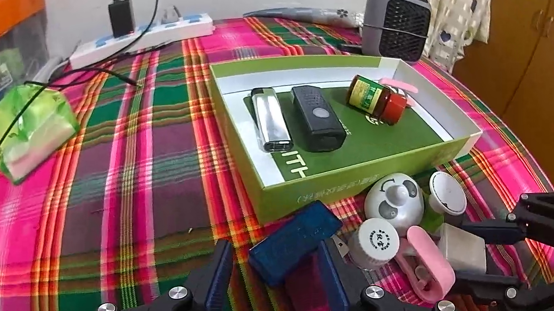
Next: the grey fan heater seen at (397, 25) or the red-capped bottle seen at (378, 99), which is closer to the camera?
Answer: red-capped bottle
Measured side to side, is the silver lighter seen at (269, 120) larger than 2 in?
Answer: no
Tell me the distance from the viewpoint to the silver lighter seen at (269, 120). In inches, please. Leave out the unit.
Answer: 7.4
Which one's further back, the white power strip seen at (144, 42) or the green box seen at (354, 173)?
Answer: white power strip
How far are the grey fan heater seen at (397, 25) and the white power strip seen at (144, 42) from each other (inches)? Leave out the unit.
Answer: 15.0
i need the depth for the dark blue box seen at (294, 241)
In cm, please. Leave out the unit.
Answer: 12.6
